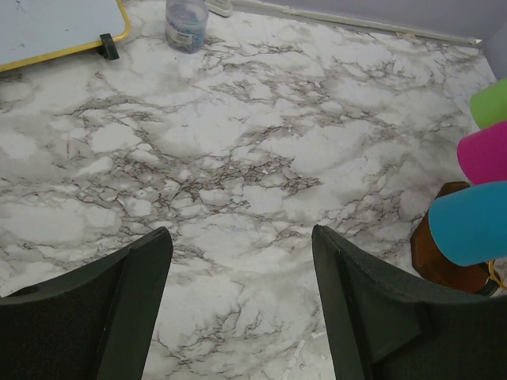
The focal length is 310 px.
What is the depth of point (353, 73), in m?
0.57
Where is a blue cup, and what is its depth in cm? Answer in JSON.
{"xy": [469, 217], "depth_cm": 31.5}
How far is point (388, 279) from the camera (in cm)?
8.1
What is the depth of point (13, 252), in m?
0.31
